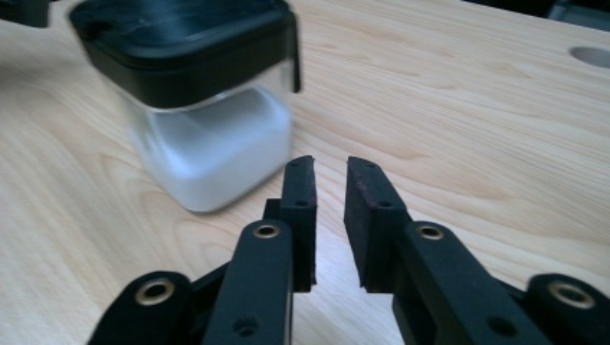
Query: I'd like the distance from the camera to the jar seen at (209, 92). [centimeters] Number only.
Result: 12.0
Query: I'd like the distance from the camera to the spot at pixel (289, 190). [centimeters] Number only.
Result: 8.3
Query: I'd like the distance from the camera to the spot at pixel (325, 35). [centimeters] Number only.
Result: 32.5
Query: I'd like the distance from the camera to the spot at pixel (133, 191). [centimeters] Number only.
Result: 17.2
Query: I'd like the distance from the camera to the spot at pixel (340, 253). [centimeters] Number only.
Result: 14.7
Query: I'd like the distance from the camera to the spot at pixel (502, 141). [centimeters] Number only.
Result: 20.9
